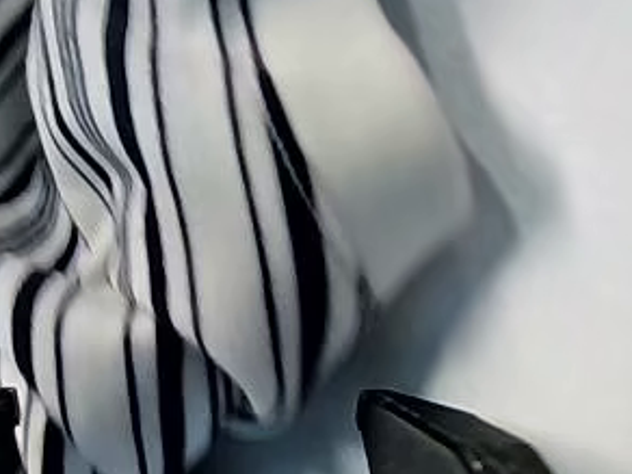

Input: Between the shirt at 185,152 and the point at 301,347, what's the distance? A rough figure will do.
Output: 3 cm
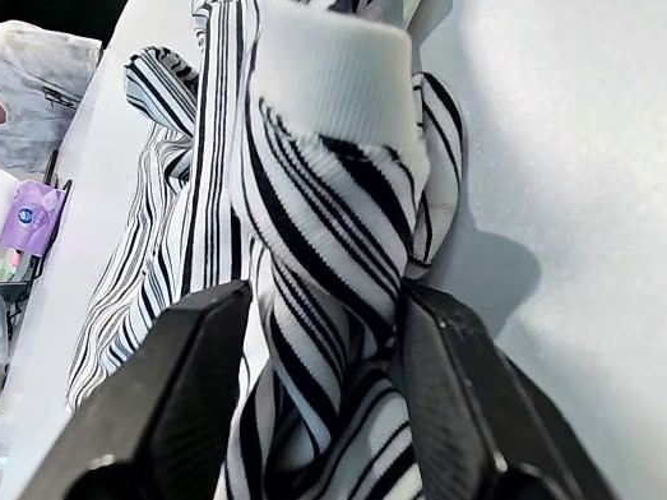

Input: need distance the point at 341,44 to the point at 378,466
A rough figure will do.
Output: 9 cm
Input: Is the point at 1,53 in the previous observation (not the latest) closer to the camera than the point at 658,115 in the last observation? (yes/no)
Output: no
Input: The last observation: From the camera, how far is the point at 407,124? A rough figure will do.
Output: 8 cm
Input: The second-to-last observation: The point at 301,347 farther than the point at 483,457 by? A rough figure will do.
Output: 2 cm
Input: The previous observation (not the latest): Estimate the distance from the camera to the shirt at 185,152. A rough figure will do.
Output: 9 cm
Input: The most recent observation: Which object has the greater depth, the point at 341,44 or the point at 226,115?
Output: the point at 226,115
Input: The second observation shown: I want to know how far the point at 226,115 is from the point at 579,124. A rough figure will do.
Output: 14 cm
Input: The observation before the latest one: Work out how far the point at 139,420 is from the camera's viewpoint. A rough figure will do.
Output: 9 cm
